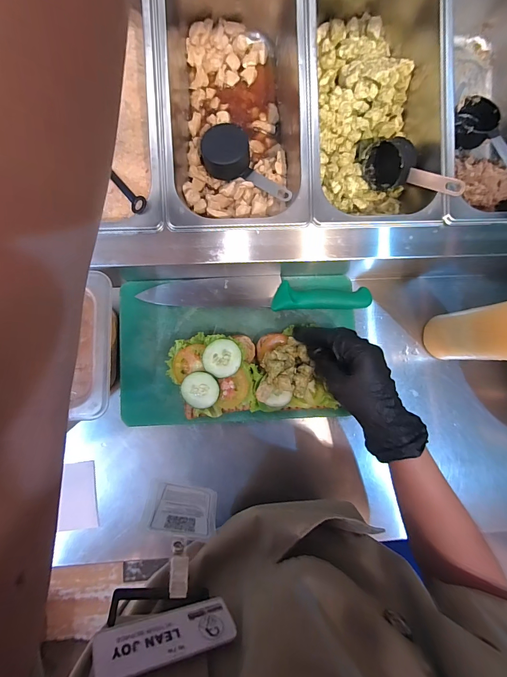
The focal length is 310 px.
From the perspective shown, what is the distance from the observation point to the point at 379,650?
0.601ft

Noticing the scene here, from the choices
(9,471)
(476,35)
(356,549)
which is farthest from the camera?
(476,35)

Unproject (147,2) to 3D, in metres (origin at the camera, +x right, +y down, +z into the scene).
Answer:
(-0.120, -0.378, 0.350)

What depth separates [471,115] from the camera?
471 mm

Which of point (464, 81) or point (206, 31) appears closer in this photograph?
point (206, 31)

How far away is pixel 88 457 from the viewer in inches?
17.49

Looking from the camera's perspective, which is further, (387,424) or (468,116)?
(468,116)

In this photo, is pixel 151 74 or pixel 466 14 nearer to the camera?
pixel 151 74

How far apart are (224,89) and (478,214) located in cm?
38.1

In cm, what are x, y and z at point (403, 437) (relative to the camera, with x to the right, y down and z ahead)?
(15.1, 10.0, 32.1)

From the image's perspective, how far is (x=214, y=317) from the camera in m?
0.440

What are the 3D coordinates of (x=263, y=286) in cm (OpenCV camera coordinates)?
(1.4, -7.2, 44.4)

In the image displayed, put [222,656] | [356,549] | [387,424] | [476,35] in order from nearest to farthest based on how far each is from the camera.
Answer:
[222,656], [356,549], [387,424], [476,35]

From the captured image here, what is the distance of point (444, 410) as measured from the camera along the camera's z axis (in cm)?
48.9

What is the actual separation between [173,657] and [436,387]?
0.466 meters

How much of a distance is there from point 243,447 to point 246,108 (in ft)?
1.604

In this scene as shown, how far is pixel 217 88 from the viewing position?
446 mm

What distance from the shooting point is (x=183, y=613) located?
0.190 m

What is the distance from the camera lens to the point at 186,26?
417mm

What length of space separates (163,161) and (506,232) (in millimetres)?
433

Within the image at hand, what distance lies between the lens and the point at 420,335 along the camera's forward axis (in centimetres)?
49.0

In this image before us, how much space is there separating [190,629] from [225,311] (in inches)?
12.99

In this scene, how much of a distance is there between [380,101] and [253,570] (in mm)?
550
